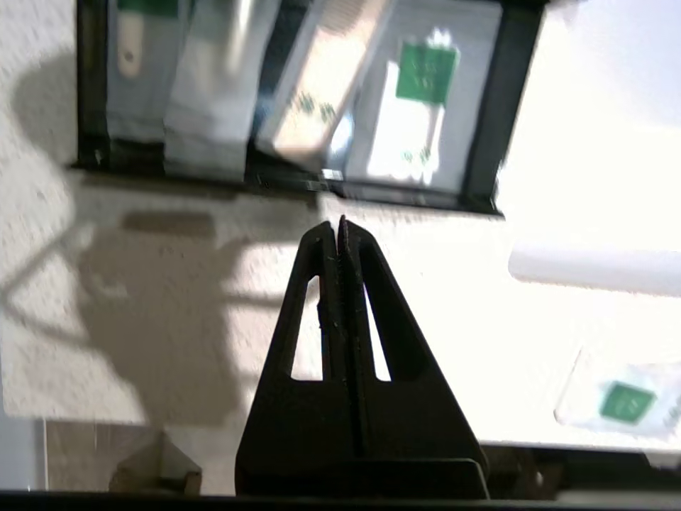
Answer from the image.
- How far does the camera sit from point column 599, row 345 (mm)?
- 344 millimetres
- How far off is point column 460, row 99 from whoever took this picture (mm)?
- 250 millimetres
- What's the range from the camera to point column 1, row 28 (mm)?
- 220 millimetres
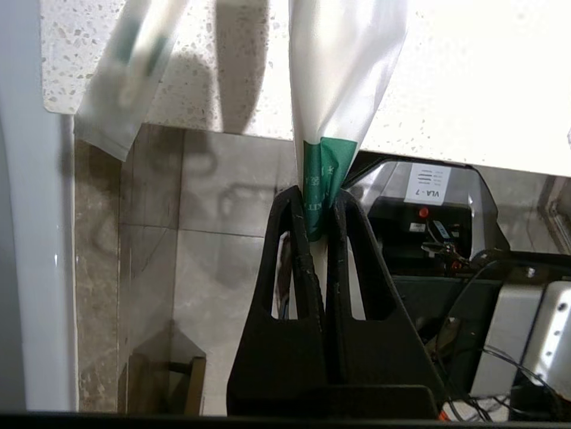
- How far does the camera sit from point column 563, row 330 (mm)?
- 442 millimetres
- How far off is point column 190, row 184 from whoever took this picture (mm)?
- 1132 millimetres
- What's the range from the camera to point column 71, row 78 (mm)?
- 248 millimetres
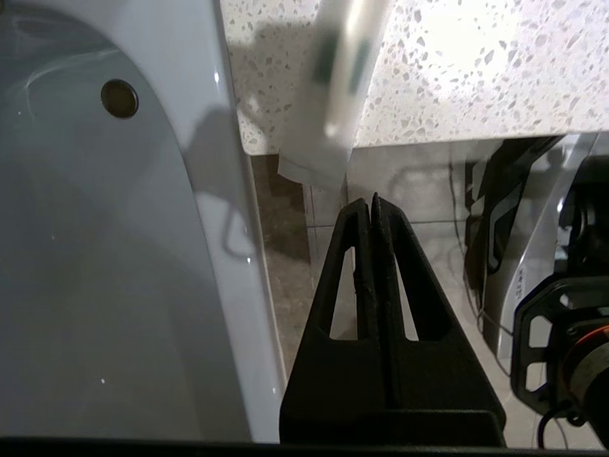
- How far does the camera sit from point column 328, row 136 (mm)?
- 238 millimetres
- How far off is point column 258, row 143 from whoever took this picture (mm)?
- 252 millimetres
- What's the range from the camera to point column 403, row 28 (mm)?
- 215 millimetres
